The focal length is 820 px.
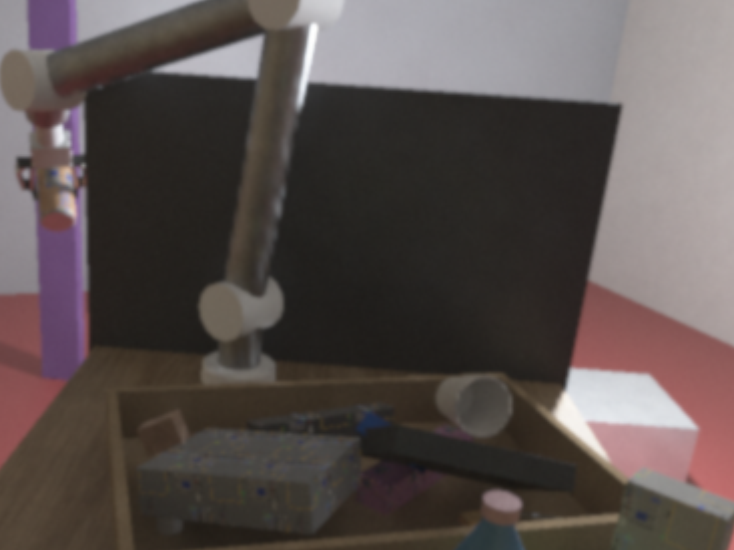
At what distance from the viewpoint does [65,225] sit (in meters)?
1.480

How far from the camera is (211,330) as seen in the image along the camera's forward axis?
50.18 inches

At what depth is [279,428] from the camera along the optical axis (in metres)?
1.064

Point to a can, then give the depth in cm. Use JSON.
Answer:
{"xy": [55, 199], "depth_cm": 145.3}

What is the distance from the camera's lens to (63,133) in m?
1.389

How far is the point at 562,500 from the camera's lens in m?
1.072

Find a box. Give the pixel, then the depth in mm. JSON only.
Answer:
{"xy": [251, 478], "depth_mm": 832}

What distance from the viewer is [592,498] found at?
104.3cm

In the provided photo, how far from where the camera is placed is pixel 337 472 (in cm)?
89.3

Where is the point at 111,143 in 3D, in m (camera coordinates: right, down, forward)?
(-0.420, -0.216, 1.321)

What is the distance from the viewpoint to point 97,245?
1.367 m

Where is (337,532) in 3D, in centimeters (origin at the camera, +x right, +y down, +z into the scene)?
(-3.4, 30.2, 94.1)
